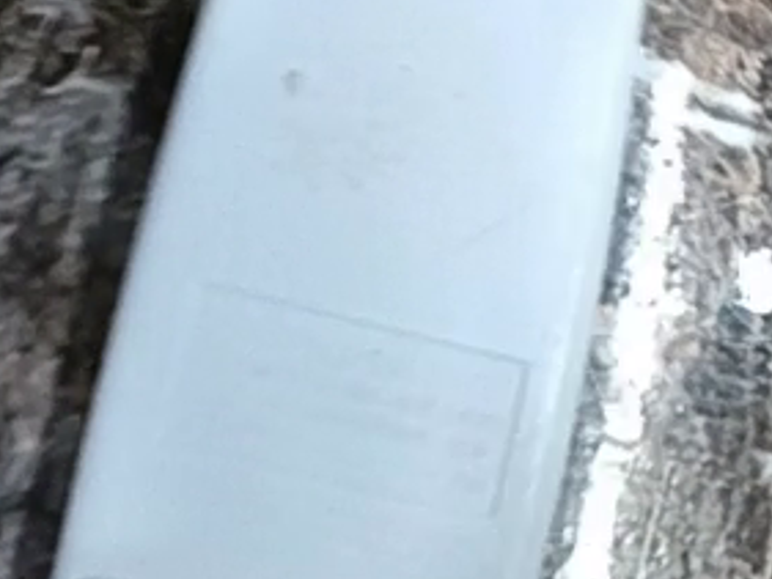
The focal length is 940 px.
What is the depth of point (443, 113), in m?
0.106
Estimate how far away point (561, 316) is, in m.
0.104
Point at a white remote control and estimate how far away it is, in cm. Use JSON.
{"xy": [325, 459], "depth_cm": 10.0}
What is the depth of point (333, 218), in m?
0.103
